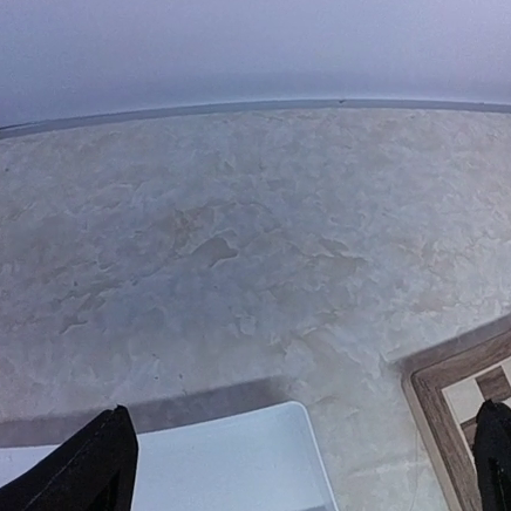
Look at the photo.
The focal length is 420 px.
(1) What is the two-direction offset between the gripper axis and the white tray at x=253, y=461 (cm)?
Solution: left: 3.4 cm, down: 19.4 cm
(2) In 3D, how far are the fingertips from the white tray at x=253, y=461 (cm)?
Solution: 22.7 cm
